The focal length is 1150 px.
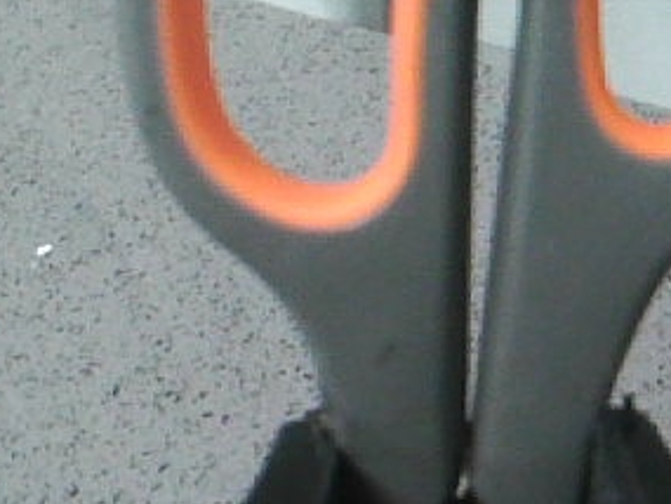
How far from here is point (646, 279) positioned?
0.10 metres

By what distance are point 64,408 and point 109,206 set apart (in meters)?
0.08

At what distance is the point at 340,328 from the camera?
0.330 ft

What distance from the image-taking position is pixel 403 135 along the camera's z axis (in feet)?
0.31

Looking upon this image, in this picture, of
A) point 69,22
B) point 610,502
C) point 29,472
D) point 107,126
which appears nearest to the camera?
point 610,502

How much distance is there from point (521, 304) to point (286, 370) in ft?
0.76

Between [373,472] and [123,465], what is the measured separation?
0.737 ft

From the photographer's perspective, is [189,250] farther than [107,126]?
No

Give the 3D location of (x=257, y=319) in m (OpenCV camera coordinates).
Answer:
(-0.022, 0.020, 0.344)

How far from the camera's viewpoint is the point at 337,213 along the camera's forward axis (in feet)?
0.32

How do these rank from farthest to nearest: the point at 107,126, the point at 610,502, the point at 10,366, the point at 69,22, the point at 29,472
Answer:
the point at 69,22 > the point at 107,126 > the point at 10,366 > the point at 29,472 > the point at 610,502

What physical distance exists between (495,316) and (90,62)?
0.39m

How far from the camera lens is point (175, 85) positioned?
9.8 cm

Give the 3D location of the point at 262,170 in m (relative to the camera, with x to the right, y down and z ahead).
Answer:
(-0.006, -0.007, 0.099)

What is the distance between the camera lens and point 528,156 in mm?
94

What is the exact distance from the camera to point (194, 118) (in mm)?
98

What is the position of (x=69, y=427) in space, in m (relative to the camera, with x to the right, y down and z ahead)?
(-0.073, 0.048, 0.335)

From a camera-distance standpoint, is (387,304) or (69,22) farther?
(69,22)

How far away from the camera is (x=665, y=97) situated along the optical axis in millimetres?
361

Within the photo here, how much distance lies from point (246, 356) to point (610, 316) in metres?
0.24

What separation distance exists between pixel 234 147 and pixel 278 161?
29.6cm

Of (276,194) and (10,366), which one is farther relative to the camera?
(10,366)

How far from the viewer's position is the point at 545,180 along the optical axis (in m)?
0.09
